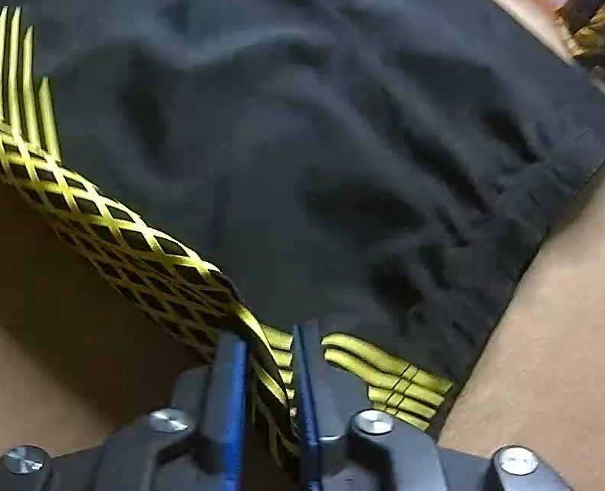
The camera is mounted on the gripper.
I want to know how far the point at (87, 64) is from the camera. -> roughly 18.0 centimeters
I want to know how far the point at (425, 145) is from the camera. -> roughly 19.9 centimeters
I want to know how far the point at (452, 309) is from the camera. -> roughly 16.9 centimeters
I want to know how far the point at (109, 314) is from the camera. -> roughly 14.2 centimeters
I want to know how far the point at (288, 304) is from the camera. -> roughly 15.7 centimeters
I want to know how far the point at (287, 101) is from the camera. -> roughly 19.1 centimeters
